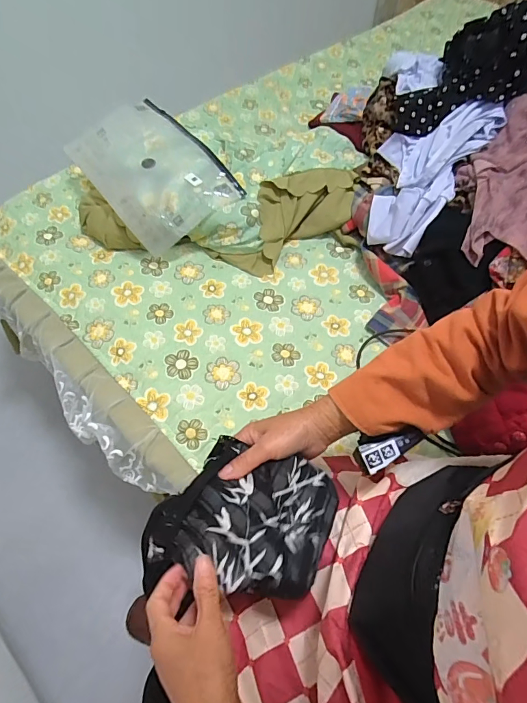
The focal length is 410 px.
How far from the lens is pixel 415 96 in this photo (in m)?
0.788

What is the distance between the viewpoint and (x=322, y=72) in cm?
124.5

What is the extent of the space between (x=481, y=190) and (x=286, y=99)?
2.340 feet

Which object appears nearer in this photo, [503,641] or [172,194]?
[503,641]

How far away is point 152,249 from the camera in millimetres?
760

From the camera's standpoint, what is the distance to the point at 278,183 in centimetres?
80.2

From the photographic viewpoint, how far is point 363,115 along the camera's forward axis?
0.891 meters

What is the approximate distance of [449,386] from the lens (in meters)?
0.380

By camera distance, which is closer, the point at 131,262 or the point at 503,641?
the point at 503,641

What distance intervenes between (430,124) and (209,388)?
2.072ft

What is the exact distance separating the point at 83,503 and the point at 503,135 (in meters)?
1.130

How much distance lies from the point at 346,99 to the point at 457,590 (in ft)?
3.329

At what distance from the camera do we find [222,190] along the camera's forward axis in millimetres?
753

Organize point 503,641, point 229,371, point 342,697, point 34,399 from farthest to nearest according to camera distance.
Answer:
point 34,399, point 229,371, point 342,697, point 503,641

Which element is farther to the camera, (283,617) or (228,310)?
(228,310)

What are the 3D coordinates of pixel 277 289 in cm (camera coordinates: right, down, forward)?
(2.6, -11.5, 75.4)

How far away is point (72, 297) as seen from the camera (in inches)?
28.49

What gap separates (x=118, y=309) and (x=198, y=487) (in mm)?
415

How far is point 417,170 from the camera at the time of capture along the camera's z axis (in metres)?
0.751

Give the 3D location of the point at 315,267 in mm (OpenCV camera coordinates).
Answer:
(102, -163, 791)

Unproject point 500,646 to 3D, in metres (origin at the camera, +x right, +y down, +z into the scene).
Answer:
(0.108, 0.134, 0.185)

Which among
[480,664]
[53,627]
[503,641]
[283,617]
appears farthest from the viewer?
[53,627]

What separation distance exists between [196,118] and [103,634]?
4.005 ft
